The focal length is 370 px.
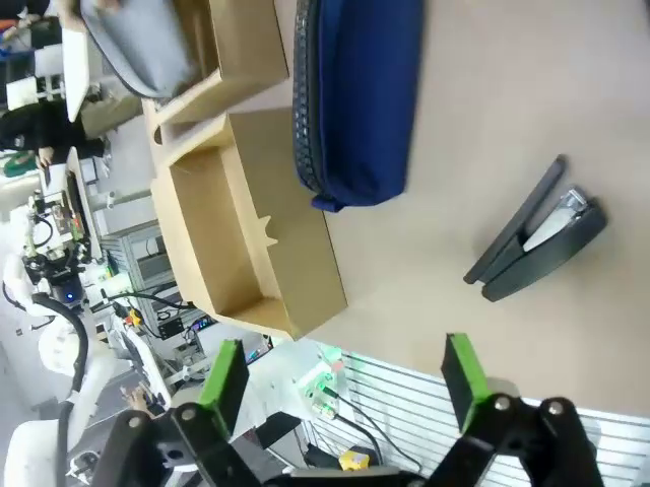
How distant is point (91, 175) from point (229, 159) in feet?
15.212

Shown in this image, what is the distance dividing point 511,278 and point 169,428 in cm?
24.4

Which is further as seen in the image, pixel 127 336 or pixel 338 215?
pixel 127 336

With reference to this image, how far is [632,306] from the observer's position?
204mm

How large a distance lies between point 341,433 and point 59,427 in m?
0.622

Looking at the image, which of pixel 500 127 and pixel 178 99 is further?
pixel 178 99

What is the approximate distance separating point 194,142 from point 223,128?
0.069 m

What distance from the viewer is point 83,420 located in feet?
1.808

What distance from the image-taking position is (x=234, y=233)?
522 mm

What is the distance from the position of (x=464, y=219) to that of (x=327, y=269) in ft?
0.540

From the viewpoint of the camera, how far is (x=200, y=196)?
0.489m

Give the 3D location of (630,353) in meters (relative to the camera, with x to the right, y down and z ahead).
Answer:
(0.244, 0.083, 0.210)

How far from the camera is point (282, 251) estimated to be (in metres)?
0.361

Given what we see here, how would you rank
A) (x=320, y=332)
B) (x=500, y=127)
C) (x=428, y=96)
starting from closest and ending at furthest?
(x=500, y=127) → (x=428, y=96) → (x=320, y=332)

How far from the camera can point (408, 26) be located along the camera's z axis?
23.5 centimetres

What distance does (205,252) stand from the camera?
0.492 m

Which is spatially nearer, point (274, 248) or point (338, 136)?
point (338, 136)

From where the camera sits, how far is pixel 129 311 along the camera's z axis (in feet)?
6.686

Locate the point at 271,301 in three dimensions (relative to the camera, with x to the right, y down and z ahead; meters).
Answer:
(-0.077, 0.074, 0.521)

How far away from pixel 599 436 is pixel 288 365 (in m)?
0.571

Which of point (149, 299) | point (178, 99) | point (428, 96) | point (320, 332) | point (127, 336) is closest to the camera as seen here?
point (428, 96)

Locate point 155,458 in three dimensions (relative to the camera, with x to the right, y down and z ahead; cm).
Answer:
(-4.9, 6.0, 8.6)

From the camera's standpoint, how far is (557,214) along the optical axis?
213 mm
